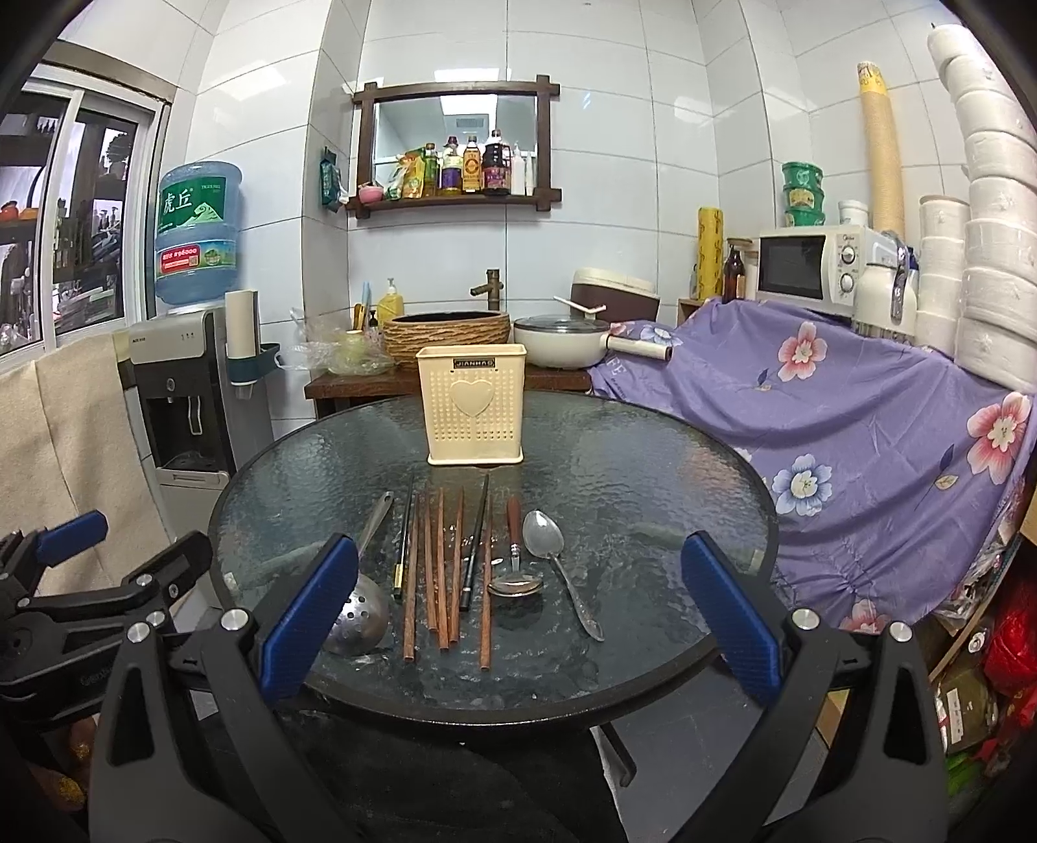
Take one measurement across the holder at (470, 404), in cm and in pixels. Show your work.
Actual size ~ 13.3 cm
Edge pixels: (424, 405), (522, 403)
Apparent size = sqrt((522 - 424)**2 + (405 - 403)**2) = 98 px
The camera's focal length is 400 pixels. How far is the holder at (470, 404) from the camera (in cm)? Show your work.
Distance = focal length * actual size / apparent size = 400 * 13.3 / 98 = 54.3 cm
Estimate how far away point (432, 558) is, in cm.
35.9
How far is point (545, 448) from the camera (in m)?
0.620
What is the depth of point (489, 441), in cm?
55.4
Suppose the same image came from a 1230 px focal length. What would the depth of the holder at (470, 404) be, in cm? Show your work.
Distance = focal length * actual size / apparent size = 1230 * 13.3 / 98 = 166.9 cm
